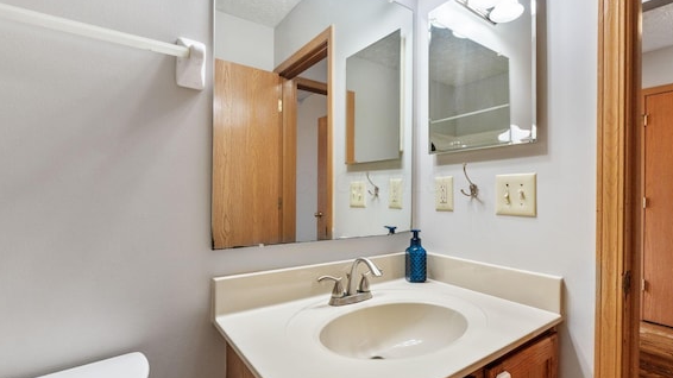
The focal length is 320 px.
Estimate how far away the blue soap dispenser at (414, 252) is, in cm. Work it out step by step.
Edges: (415, 229), (416, 282)
Physical span ≈ 19.3 cm
Span in pixels = √((416 − 415)² + (282 − 229)²) = 53 px
Distance from the camera = focal length × physical span ÷ span in pixels = 320 × 19.3 ÷ 53 = 116.5 cm
